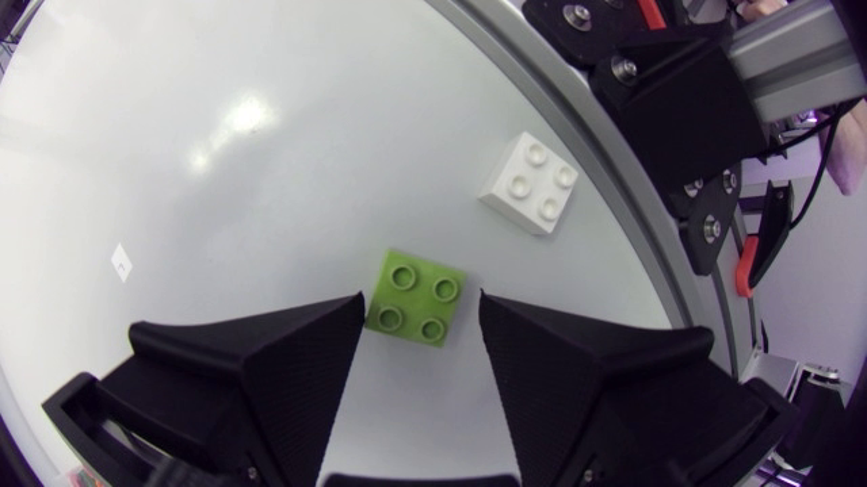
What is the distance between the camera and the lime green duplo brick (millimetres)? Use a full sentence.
The distance between the camera and the lime green duplo brick comes out to 117 mm.
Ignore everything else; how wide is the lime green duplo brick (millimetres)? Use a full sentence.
The true width of the lime green duplo brick is 32 mm.
